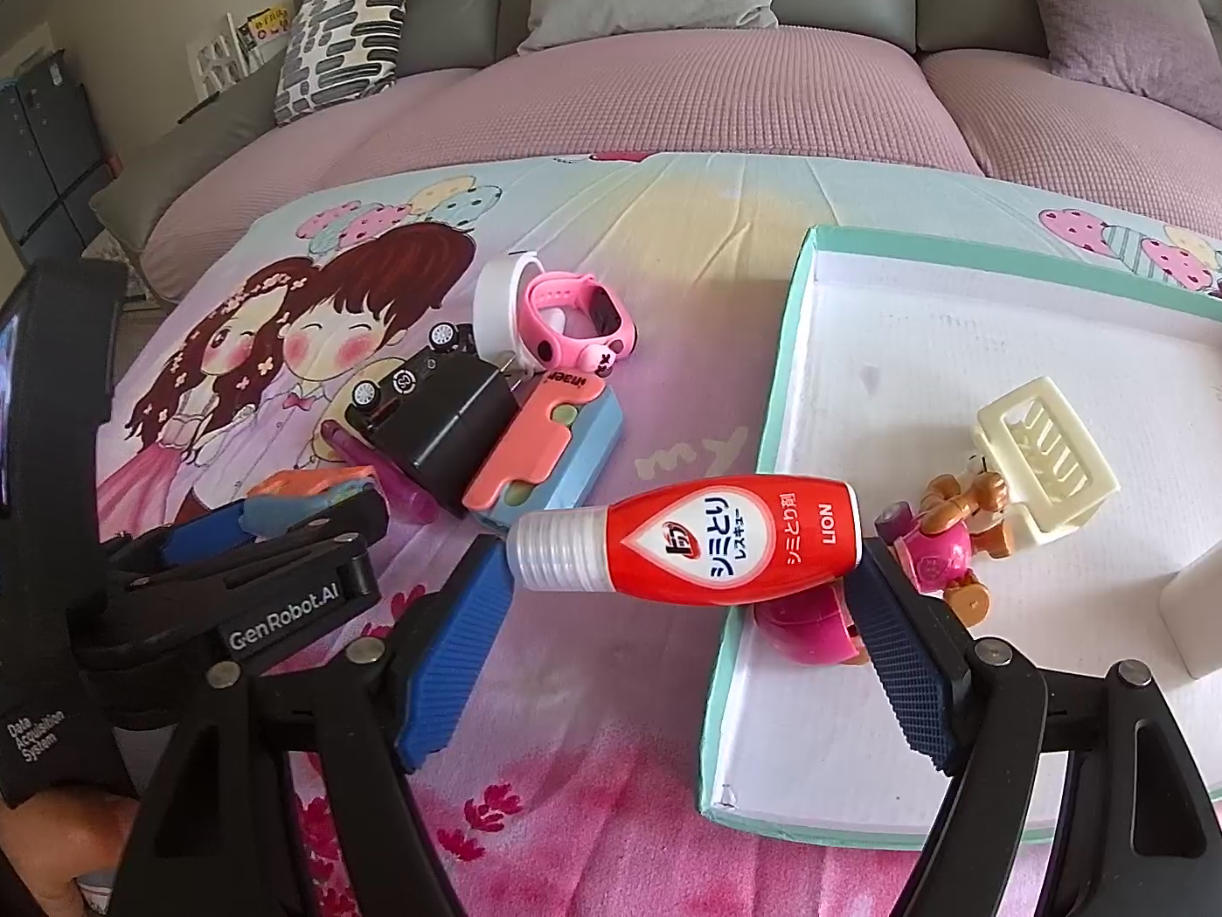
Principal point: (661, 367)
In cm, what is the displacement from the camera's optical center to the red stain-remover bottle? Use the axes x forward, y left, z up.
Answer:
10.4, -1.3, -2.8
